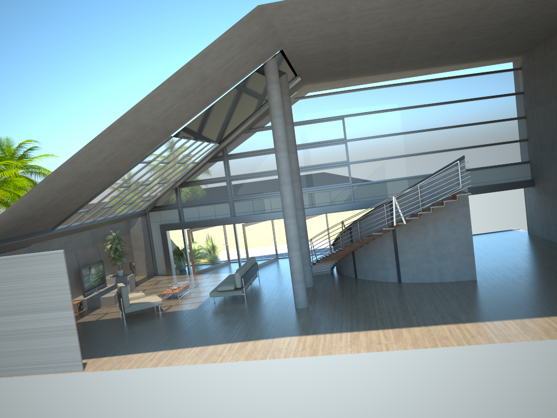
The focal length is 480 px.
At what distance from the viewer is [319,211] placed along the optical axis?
1927 cm

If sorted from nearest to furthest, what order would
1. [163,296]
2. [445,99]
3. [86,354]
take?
[86,354] < [163,296] < [445,99]

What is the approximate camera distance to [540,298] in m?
11.7

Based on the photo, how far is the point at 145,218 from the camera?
70.7ft

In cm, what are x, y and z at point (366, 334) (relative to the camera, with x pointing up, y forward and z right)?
(-280, 1079, 196)

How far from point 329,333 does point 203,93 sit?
6623 mm

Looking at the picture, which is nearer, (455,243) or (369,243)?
(455,243)

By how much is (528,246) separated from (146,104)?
14430 millimetres

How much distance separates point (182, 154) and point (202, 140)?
816 mm

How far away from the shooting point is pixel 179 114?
1239 cm

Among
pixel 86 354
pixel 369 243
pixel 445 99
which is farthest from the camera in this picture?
pixel 445 99

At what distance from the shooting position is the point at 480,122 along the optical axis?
62.8 ft

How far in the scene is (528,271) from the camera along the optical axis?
14202mm

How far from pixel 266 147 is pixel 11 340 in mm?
11670

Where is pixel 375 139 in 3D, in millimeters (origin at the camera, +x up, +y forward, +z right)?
(2759, 19188, 3862)

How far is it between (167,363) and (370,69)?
40.8ft

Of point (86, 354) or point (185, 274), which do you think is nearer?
point (86, 354)

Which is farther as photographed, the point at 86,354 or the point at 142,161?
the point at 142,161

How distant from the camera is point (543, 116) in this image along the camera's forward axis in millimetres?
17472

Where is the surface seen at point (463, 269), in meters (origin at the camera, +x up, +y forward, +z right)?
(-1.77, 14.08, 5.39)

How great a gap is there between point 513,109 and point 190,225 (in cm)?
1400

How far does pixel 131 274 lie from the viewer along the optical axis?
19163 millimetres

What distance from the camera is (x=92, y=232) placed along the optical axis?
18805 mm
